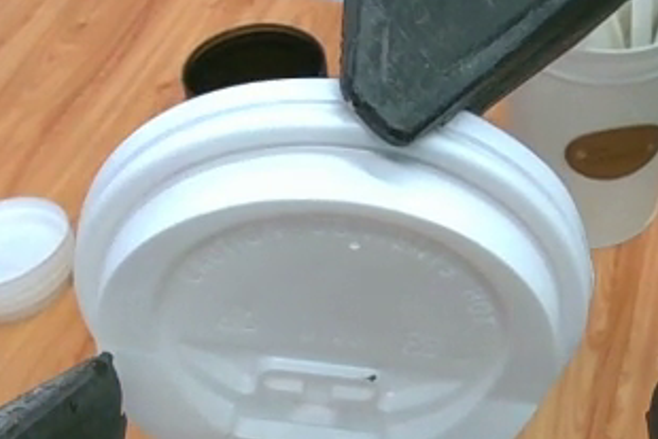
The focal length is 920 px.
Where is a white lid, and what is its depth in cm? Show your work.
Location: (330, 281)
Opposite edges: (80, 226), (571, 354)
Apparent span = √((571 − 80)² + (354 − 226)²) = 507 px
Real span ≈ 7.8 cm
Distance from the camera = focal length × real span / apparent span = 920 × 7.8 / 507 = 14.2 cm
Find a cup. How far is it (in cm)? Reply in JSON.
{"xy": [593, 111], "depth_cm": 50.4}
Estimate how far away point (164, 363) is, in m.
0.15
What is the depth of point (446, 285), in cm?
13.4
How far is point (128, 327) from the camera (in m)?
0.14
